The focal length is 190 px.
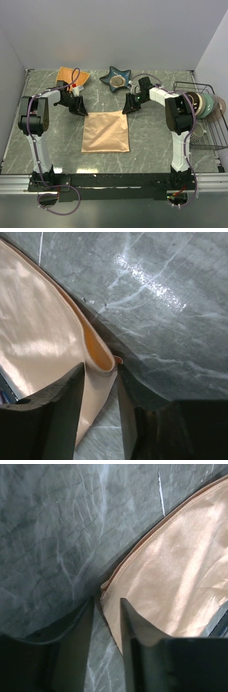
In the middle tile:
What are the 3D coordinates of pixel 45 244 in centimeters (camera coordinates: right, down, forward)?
(-6.3, -9.4, 16.8)

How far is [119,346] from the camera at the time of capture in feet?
0.506

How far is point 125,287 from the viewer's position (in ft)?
0.424

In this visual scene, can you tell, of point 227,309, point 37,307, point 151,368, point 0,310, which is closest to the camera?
point 227,309

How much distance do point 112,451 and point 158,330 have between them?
17.2 centimetres

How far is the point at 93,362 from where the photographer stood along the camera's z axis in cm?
15.6

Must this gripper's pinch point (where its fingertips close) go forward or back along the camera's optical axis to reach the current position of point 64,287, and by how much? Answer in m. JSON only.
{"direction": "forward", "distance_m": 0.023}

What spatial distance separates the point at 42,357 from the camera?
24.4cm

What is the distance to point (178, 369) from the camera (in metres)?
0.126

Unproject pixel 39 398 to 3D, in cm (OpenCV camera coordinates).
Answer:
(-3.1, 2.2, 7.8)

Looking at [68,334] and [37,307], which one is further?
[37,307]

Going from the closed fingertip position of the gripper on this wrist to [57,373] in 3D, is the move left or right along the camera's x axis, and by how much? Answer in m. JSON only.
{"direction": "left", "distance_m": 0.060}

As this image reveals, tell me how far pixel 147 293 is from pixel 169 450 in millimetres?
105

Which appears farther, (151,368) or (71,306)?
(71,306)

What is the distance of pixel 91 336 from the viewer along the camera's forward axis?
15.5 cm

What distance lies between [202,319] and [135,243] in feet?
0.198

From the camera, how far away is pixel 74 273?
0.157 m

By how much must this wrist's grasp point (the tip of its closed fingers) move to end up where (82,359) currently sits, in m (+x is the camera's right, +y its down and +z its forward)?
(-0.020, -0.004, 0.034)

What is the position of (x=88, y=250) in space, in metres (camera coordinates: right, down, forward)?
(-0.020, -0.072, 0.139)

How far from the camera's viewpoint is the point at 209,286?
9.7 cm

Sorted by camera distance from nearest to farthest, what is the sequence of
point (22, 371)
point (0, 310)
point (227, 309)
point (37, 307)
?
point (227, 309) < point (37, 307) < point (0, 310) < point (22, 371)

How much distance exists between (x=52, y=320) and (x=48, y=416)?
6.26 inches

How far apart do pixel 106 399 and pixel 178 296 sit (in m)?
0.120

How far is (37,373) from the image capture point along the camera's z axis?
27.1 cm

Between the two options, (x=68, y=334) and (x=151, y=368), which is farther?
(x=68, y=334)

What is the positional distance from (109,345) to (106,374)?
0.025m

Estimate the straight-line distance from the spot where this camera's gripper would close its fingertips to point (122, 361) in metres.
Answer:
0.021
